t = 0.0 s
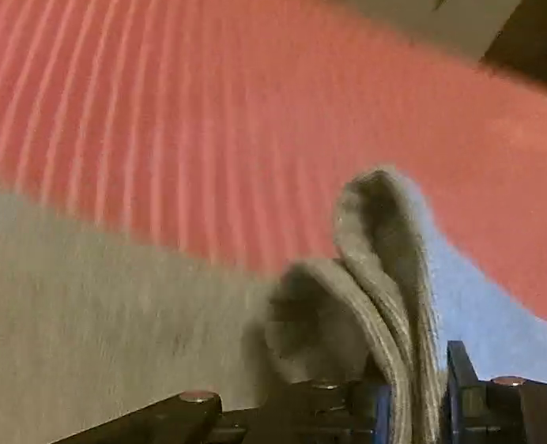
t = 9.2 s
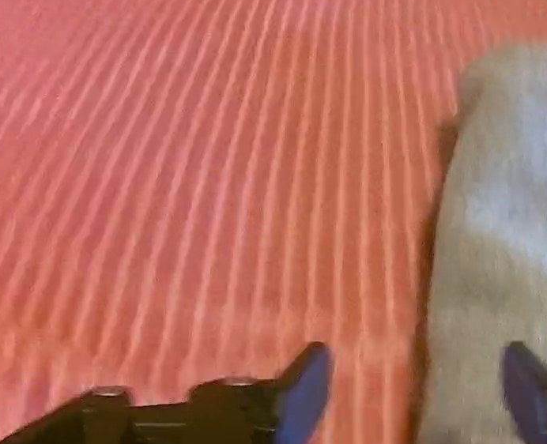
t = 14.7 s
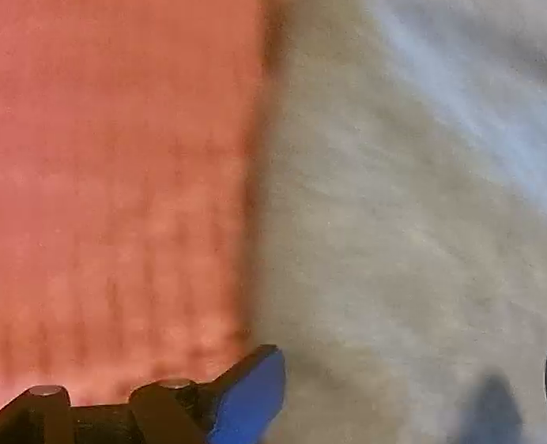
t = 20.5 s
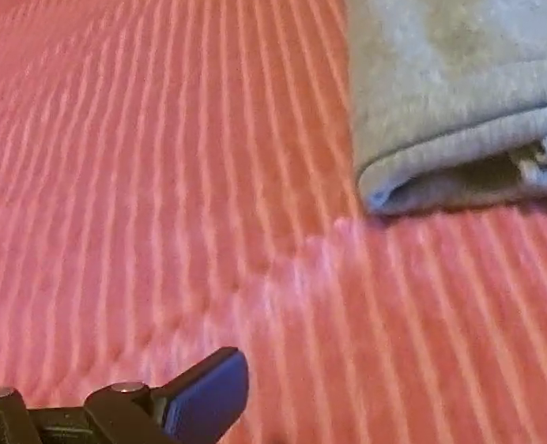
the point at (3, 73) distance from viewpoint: 447 mm
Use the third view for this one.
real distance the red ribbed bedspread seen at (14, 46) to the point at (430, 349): 187 mm
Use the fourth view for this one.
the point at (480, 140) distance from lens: 210 mm
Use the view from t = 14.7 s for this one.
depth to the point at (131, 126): 210 mm
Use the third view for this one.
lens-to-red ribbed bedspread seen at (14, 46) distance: 208 mm
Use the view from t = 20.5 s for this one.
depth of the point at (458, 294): 205 mm
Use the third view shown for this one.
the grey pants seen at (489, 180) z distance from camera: 200 mm
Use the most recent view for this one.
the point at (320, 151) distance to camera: 273 mm
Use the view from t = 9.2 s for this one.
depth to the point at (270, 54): 400 mm
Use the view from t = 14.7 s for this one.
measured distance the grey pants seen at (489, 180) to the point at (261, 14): 122 mm
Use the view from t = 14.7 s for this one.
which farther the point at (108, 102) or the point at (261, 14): The point at (261, 14)
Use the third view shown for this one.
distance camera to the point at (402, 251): 182 mm
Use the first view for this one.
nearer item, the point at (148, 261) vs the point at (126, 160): The point at (148, 261)
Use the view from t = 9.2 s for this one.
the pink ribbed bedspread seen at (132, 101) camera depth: 347 mm
